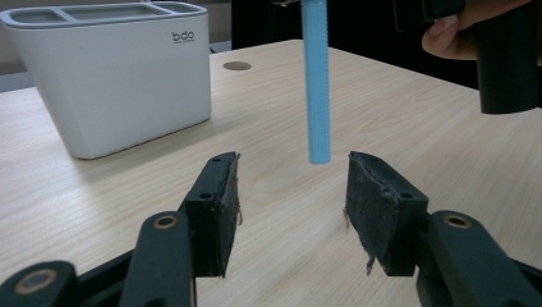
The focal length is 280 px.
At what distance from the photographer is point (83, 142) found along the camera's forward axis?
0.763 feet

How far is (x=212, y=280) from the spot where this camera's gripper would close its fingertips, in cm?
9.4

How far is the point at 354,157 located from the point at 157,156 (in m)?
0.210

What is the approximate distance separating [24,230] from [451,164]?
359mm

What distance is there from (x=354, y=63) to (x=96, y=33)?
45.2 centimetres

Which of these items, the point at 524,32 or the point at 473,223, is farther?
the point at 524,32

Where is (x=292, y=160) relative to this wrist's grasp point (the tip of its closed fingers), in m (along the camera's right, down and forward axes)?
(0.010, -0.001, 0.152)

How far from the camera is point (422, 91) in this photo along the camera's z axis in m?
0.433

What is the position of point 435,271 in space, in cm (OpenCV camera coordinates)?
(3.7, 2.7, 6.2)

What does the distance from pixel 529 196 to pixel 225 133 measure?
0.944 feet

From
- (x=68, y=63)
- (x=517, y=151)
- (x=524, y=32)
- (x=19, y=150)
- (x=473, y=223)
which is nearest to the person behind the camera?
(x=473, y=223)

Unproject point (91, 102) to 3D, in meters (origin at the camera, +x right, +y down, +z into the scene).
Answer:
(-0.143, -0.040, 0.219)

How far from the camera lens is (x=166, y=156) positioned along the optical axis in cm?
25.8

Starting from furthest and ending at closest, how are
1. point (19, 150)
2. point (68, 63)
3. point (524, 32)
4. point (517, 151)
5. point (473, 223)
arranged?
point (517, 151)
point (19, 150)
point (68, 63)
point (524, 32)
point (473, 223)

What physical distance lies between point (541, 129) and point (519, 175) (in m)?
0.139

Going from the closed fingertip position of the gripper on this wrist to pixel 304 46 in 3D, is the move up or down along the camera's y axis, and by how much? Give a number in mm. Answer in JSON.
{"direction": "up", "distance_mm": 62}

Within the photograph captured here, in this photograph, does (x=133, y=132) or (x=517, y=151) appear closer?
(x=133, y=132)

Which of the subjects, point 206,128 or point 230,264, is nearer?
point 230,264

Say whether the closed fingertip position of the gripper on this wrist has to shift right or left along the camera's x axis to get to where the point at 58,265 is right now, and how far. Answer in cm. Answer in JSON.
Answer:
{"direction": "left", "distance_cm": 5.2}

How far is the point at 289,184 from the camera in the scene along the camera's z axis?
23.6cm

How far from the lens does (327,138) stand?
15.2 centimetres

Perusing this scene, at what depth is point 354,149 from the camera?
0.942ft

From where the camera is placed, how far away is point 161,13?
0.253 metres

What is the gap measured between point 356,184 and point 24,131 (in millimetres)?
336

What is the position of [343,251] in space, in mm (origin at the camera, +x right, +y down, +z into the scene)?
(48, 65, 185)

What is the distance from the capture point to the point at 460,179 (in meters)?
0.257

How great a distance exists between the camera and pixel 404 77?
1.579ft
